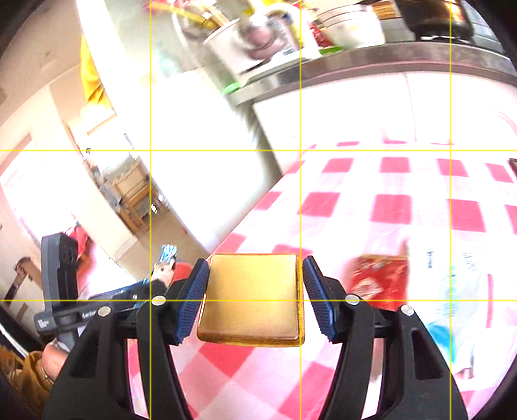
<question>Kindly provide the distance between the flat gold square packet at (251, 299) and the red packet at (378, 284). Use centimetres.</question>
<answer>11.1</answer>
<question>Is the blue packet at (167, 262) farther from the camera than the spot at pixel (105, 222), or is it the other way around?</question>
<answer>spot at pixel (105, 222)</answer>
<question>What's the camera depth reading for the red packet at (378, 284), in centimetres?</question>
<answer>13.6</answer>
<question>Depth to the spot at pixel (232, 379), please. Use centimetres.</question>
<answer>13.5</answer>
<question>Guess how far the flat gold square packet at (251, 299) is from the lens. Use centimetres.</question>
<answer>10.9</answer>
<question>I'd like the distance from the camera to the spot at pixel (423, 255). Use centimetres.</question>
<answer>13.5</answer>
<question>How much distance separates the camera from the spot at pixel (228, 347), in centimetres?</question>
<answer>16.7</answer>
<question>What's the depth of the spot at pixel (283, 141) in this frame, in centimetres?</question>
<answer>52.7</answer>
